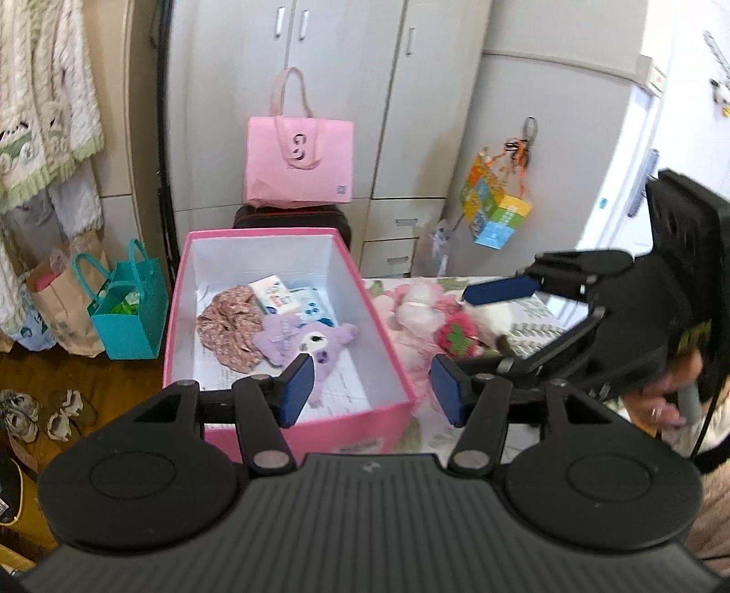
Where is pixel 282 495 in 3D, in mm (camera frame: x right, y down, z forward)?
(-16, 38, 51)

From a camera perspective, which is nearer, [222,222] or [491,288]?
[491,288]

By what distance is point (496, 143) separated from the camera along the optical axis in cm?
105.9

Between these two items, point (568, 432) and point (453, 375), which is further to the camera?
point (453, 375)

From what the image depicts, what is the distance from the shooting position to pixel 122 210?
0.96 meters

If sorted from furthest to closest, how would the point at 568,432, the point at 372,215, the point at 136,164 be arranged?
the point at 372,215 → the point at 136,164 → the point at 568,432

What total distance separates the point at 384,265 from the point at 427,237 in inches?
8.75

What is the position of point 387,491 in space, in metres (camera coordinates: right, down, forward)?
(0.003, 0.037, 0.053)

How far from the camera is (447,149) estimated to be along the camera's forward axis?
1228 millimetres

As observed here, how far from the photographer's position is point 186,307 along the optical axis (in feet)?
1.16

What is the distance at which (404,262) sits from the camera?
1508mm

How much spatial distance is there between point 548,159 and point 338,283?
0.78 meters

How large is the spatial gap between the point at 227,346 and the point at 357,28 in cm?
97.1

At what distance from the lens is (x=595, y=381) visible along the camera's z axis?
0.390 feet

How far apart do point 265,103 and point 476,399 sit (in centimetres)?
102.4

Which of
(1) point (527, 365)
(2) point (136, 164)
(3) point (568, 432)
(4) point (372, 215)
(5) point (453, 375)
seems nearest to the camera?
(3) point (568, 432)

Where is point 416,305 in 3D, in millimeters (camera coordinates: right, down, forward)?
(66, 33, 473)

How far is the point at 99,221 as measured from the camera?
2.973ft

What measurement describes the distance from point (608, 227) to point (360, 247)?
36.08 inches

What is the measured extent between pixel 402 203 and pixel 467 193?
28.7 cm

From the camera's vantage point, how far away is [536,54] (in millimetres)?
810

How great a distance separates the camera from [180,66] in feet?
2.31

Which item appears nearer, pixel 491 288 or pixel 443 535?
pixel 443 535
